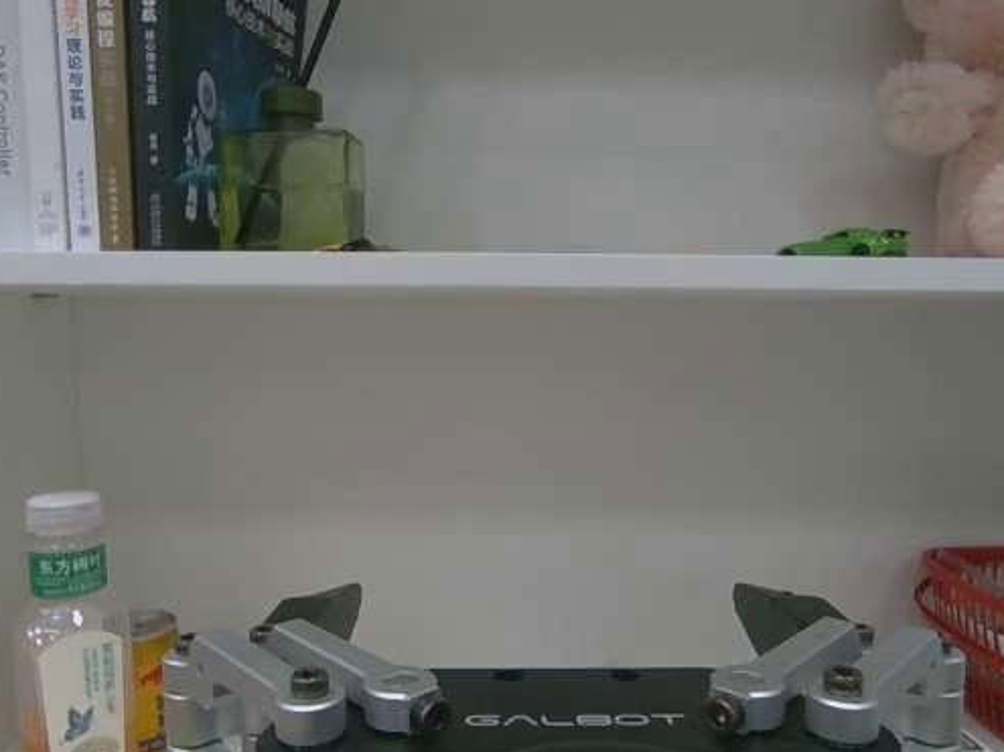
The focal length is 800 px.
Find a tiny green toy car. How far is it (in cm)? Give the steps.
Pixel: (842, 242)
Endpoints: (800, 242), (909, 242)
Apparent size = 909 - 800 = 109 px
Real size ≈ 6.6 cm
Distance = focal length × real size / apparent size = 800 × 6.6 / 109 = 48.4 cm
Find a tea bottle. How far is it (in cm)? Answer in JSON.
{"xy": [78, 669], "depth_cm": 46.5}
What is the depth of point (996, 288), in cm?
43.8
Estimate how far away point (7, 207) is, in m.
0.480
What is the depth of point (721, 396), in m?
0.684
